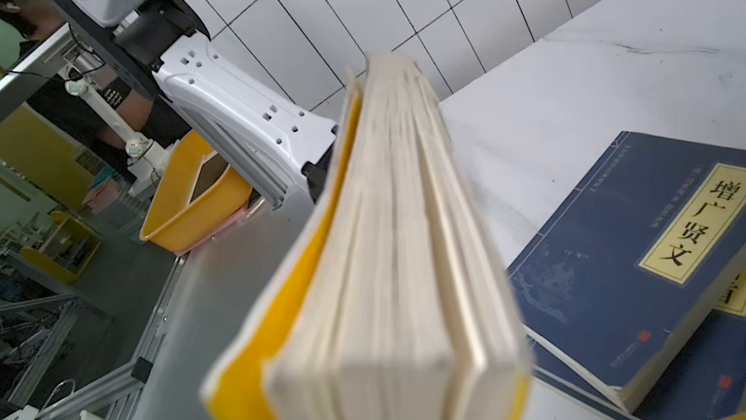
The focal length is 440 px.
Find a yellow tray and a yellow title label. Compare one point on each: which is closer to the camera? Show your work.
Yellow tray: pixel (219, 185), depth ≈ 76.2 cm
Yellow title label: pixel (709, 211), depth ≈ 28.8 cm
Compare the depths: 28.8 < 76.2
Closer to the camera: yellow title label
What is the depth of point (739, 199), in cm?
28.0
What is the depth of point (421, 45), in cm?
66.7
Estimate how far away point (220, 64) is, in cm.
44.5
